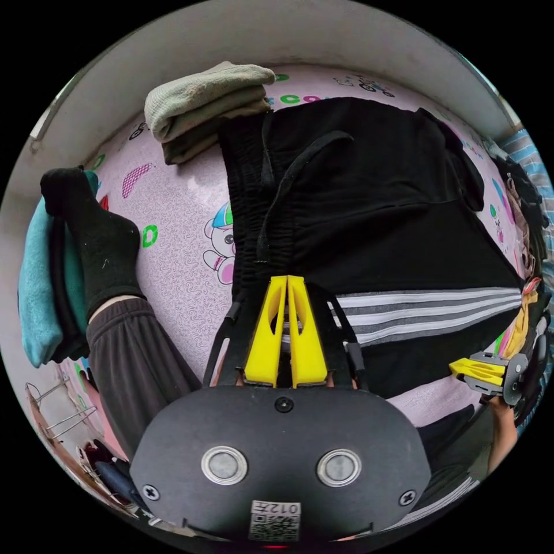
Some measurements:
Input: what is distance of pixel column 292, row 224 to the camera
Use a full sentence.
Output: Pixel column 292, row 224 sits 7.1 inches from the camera.
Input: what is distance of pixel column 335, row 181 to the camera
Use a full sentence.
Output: Pixel column 335, row 181 sits 6.6 inches from the camera.
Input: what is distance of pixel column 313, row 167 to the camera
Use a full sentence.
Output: Pixel column 313, row 167 sits 6.4 inches from the camera.
